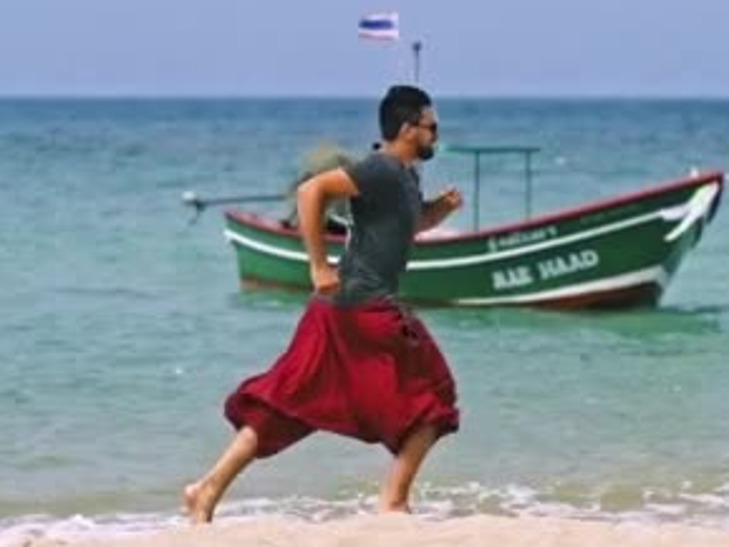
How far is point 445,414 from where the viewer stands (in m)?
7.26

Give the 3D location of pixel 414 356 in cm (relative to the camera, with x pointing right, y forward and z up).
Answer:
(17, 723, -28)

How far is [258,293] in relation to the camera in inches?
834

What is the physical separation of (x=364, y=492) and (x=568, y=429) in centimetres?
225

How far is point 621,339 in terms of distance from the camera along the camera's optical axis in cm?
1705

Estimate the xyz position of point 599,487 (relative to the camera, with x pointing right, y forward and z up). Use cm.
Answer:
(115, 1043, -105)

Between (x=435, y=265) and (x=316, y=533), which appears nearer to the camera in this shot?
(x=316, y=533)

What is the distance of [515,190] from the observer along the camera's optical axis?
43.5m

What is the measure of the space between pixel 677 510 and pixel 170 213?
26391mm

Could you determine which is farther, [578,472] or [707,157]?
[707,157]

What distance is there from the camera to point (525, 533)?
7063 millimetres

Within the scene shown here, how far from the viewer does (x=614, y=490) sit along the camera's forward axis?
10.4 m

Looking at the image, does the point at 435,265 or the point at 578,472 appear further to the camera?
the point at 435,265

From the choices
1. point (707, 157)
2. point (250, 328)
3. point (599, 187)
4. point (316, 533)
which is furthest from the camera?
point (707, 157)

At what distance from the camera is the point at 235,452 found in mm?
7323

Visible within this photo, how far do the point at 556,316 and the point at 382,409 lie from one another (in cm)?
1143

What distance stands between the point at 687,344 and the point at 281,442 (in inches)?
384

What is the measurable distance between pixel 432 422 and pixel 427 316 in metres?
11.4

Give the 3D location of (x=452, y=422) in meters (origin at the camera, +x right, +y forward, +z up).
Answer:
(0.30, 7.34, -0.51)

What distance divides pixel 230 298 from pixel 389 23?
484 cm

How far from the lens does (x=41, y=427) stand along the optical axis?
1244cm

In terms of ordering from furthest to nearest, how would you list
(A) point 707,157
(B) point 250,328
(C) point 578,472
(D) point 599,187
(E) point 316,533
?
(A) point 707,157
(D) point 599,187
(B) point 250,328
(C) point 578,472
(E) point 316,533

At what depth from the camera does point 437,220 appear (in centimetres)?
740
